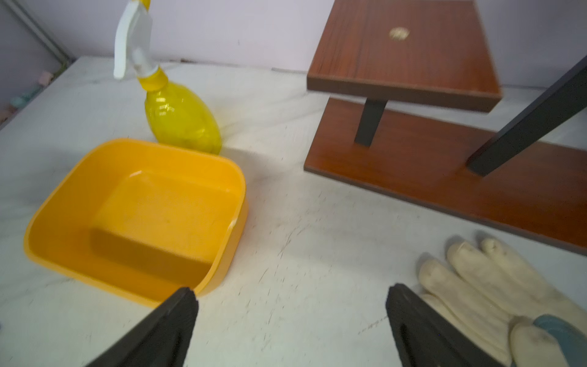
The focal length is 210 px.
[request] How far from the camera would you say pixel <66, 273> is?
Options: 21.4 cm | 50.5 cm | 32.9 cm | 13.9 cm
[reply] 21.4 cm
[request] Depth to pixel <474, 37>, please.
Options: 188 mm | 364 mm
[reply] 188 mm
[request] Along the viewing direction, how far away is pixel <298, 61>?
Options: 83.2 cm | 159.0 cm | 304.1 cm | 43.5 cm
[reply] 43.5 cm
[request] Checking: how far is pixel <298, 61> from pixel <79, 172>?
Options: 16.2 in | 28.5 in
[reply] 16.2 in
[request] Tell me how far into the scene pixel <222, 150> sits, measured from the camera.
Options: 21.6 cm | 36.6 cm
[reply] 36.6 cm
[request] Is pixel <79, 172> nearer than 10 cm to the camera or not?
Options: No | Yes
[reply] No
